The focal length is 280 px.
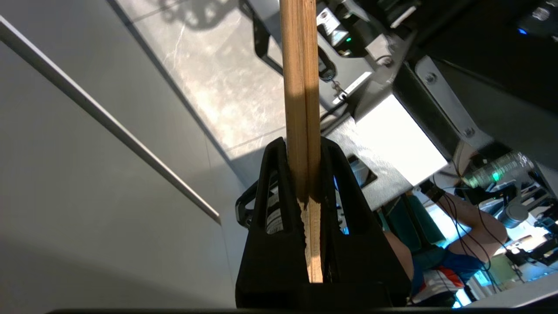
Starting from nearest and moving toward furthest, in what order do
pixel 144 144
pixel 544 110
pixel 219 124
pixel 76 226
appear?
pixel 544 110, pixel 76 226, pixel 144 144, pixel 219 124

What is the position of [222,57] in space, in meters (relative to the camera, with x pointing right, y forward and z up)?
(-0.176, 0.894, 0.327)

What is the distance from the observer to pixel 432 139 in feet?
1.08

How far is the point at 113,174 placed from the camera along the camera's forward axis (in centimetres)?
40.1

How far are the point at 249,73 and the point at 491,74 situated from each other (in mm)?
833

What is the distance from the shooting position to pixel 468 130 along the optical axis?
331mm

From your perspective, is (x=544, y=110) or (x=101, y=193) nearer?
(x=544, y=110)

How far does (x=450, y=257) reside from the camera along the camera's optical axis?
52.30 inches

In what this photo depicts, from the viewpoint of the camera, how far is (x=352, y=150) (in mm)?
346

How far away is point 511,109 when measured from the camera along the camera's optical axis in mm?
206

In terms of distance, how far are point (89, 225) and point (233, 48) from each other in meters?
0.71

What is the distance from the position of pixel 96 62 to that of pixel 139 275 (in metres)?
0.36

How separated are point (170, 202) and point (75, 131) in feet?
0.70

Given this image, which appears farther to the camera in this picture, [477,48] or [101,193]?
[101,193]

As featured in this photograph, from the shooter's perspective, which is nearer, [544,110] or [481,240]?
[544,110]

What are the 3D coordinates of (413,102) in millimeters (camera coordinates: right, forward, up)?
(150, 308, 64)

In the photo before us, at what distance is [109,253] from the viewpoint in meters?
0.33

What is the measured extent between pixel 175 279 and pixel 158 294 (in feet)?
0.17

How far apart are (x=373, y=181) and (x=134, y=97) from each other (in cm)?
48.4

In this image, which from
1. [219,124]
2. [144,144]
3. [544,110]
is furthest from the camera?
[219,124]

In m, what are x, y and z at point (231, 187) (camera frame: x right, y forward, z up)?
(-0.170, 1.048, -0.099)

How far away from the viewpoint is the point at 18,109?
29.8 centimetres

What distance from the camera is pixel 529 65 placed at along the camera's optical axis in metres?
0.19
